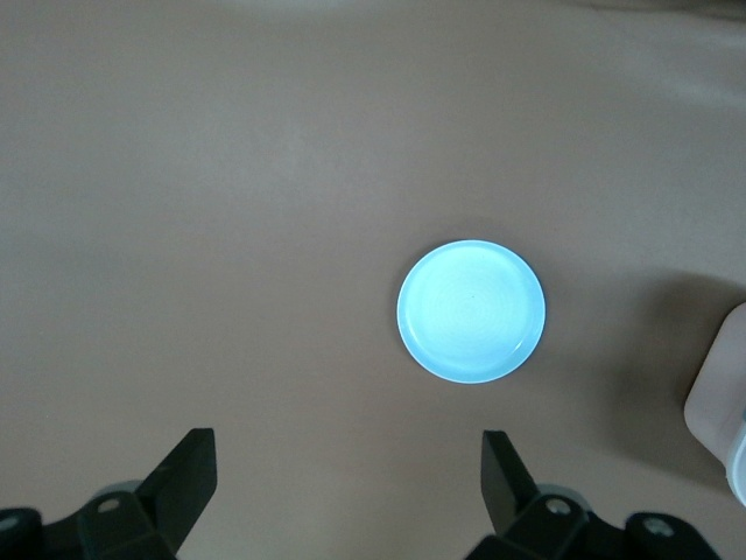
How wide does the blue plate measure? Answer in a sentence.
That'd be about 18.5 cm.
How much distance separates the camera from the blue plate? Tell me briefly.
Around 58.7 cm.
